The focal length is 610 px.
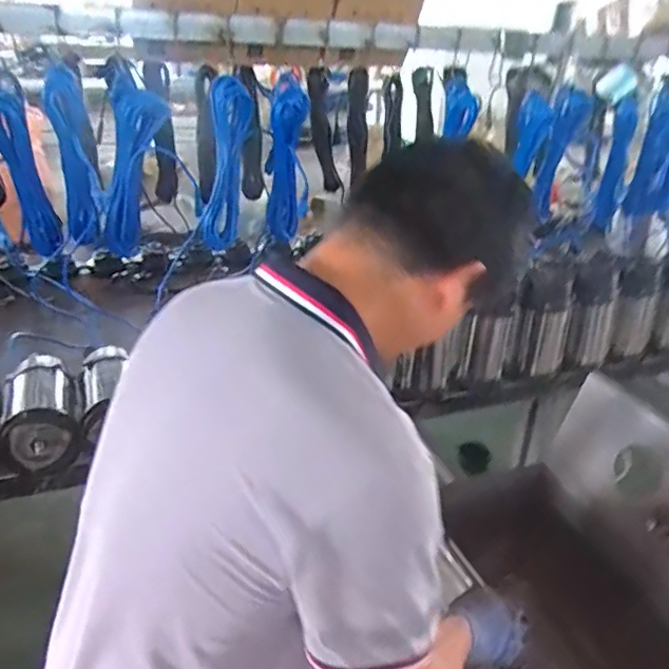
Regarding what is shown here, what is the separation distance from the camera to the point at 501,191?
0.60 m

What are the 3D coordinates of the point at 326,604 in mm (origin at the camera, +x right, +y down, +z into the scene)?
(-7, 222, 507)

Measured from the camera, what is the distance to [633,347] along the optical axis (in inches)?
63.46

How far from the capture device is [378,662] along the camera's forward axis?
1.721 ft

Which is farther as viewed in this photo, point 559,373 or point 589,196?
point 589,196

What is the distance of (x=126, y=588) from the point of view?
559mm

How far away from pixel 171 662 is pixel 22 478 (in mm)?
702

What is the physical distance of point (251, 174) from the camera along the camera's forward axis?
1.65 meters

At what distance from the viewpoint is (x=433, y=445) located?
2.62 m

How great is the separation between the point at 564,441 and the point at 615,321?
387 mm

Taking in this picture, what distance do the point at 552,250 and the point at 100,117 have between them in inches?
61.91

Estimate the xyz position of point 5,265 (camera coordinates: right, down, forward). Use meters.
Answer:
(-0.955, -0.201, 1.786)

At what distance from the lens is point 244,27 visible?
1330 mm

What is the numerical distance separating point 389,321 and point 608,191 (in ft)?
4.58

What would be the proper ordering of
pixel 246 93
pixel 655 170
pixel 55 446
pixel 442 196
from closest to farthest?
pixel 442 196
pixel 55 446
pixel 246 93
pixel 655 170

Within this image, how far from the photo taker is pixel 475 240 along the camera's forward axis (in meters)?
0.62

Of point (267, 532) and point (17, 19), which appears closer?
point (267, 532)

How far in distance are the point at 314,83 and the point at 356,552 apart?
141.2cm

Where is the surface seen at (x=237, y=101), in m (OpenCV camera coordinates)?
(-0.202, -0.486, 1.284)

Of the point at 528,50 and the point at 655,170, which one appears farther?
the point at 655,170

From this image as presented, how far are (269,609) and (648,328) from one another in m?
1.40

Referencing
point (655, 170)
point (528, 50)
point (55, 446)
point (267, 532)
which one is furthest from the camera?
point (655, 170)

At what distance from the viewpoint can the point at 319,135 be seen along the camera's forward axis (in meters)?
1.81
